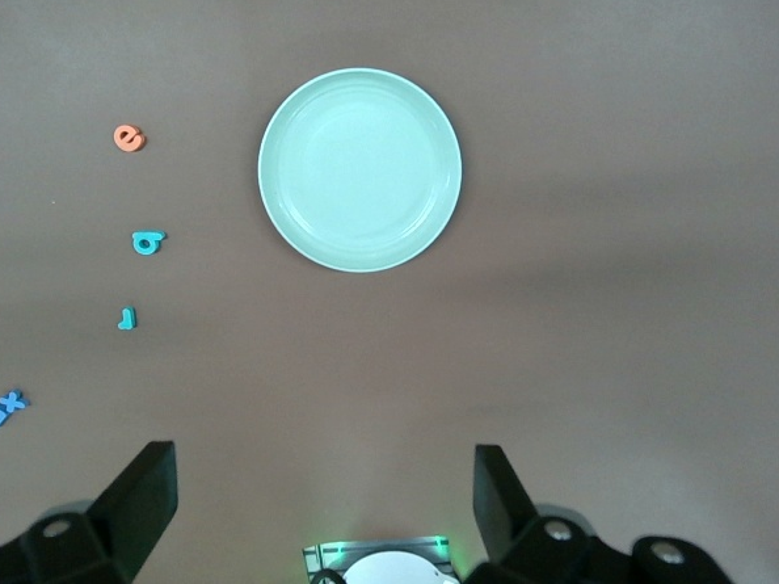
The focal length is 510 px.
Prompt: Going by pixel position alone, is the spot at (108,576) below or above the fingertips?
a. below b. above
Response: a.

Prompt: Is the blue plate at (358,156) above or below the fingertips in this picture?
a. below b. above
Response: b.

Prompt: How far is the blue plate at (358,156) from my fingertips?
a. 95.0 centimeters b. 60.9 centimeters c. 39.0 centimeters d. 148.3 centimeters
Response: c.

